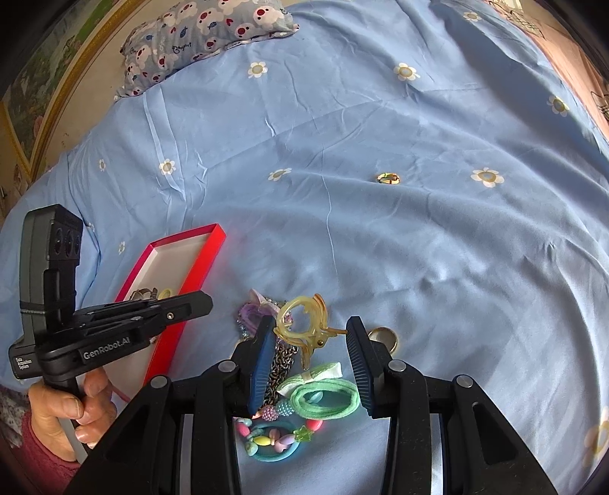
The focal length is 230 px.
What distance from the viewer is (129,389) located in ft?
0.689

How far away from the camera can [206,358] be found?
0.679 ft

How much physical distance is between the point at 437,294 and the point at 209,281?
271mm

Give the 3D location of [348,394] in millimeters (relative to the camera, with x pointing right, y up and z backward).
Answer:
(25, -86, -132)

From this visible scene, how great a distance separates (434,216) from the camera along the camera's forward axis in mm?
202

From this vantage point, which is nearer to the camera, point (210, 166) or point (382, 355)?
point (382, 355)

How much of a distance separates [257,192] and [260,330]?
0.324 meters

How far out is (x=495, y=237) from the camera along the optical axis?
0.521ft

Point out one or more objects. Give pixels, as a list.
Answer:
- gold band ring [383, 337]
- silver chain necklace [280, 366]

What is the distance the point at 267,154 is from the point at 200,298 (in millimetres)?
371

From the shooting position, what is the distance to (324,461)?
106 mm

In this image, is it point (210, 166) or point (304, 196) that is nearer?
point (304, 196)

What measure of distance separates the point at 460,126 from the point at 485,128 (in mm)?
52

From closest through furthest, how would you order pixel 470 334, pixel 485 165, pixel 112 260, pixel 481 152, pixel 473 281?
pixel 470 334 < pixel 473 281 < pixel 485 165 < pixel 481 152 < pixel 112 260

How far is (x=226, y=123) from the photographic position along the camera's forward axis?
1.490ft

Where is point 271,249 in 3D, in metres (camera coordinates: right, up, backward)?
(-0.046, 0.014, -0.280)

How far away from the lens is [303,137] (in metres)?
0.412

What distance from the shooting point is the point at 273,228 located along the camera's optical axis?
11.78 inches
